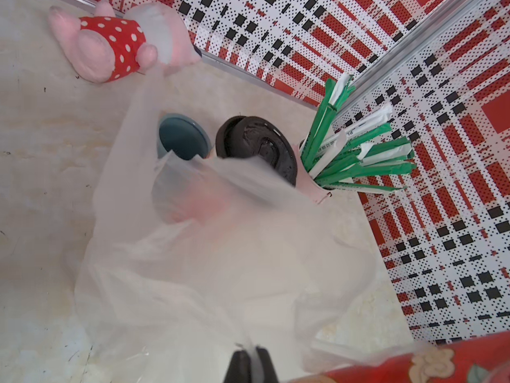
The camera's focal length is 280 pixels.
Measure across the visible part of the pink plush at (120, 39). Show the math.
Physical size ≈ 16.8 cm
Opposite edges: (60, 46), (187, 32)
Apparent size = sqrt((187 - 60)^2 + (46 - 32)^2) = 128 px
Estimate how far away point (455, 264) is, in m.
0.61
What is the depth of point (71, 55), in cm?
34.2
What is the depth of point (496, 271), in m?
0.56
